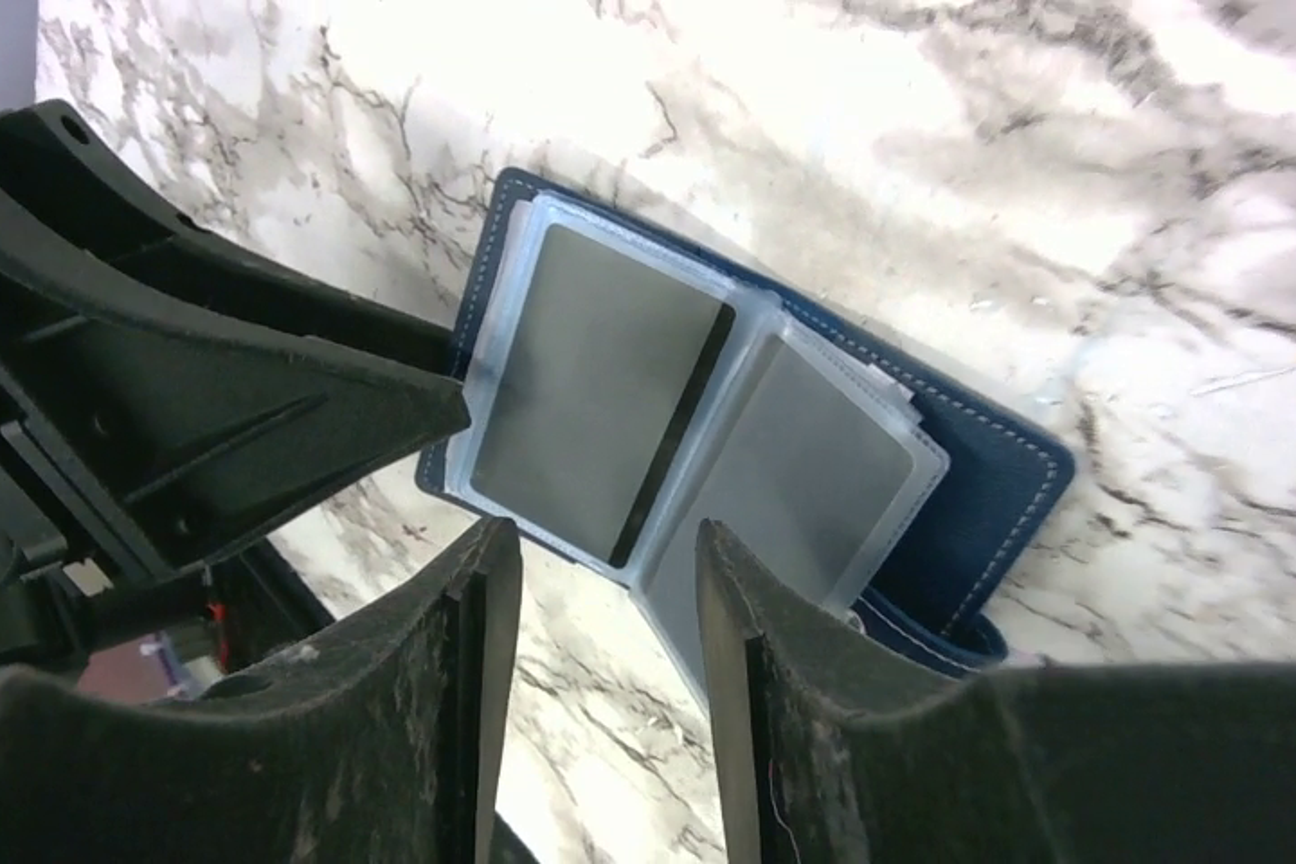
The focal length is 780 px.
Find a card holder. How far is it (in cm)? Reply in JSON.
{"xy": [720, 351], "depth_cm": 19.5}
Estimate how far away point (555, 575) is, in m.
0.259
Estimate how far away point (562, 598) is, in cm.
26.0
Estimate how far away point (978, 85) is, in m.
0.161
